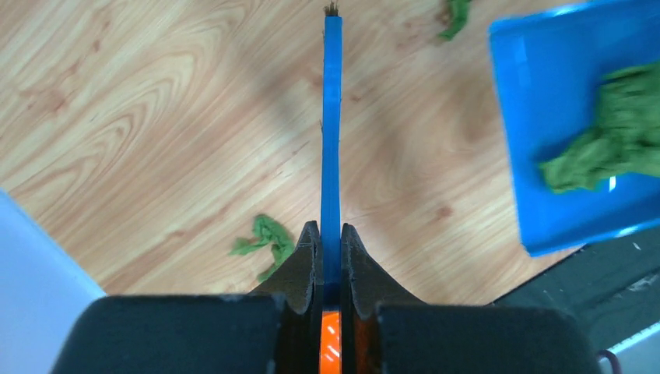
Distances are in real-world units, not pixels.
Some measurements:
The distance separating the spot at pixel (478, 72) and the spot at pixel (187, 132) is roughly 27.8 centimeters.
The real-world distance between the spot at pixel (219, 238) and the spot at pixel (223, 276) is approximately 4.3 centimeters.
The spot at pixel (160, 205) is at a depth of 34.0 centimeters.
The distance of the spot at pixel (183, 154) from the spot at pixel (56, 54) is about 14.3 centimeters.
